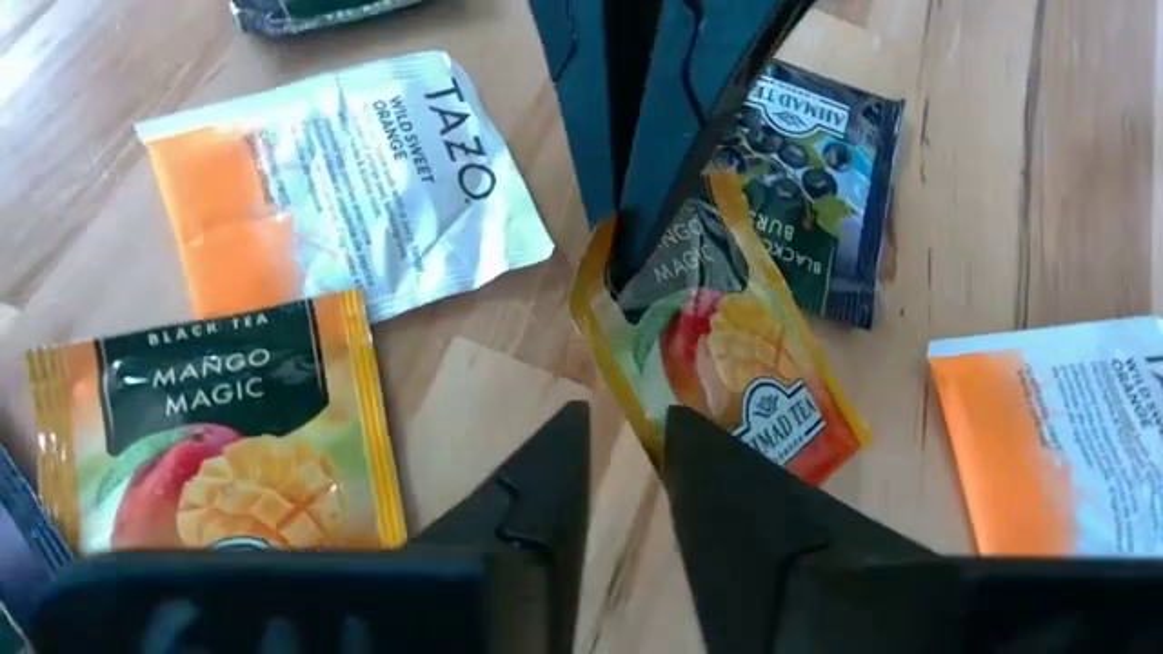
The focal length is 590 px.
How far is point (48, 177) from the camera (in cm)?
13.6
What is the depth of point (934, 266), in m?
0.163
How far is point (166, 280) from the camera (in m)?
0.132
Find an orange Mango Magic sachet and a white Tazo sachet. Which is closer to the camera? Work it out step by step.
Orange Mango Magic sachet: at (700, 336), depth ≈ 12.2 cm
White Tazo sachet: at (340, 182), depth ≈ 14.4 cm
Depths: 12.2 < 14.4
Answer: orange Mango Magic sachet
